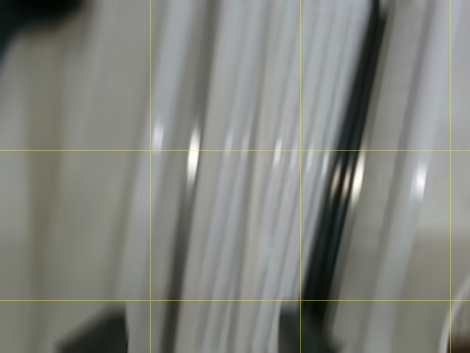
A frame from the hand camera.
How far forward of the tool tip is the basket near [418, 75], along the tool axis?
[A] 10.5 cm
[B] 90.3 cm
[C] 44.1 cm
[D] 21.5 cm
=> A
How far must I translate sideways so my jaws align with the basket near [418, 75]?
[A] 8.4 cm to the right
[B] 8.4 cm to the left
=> A
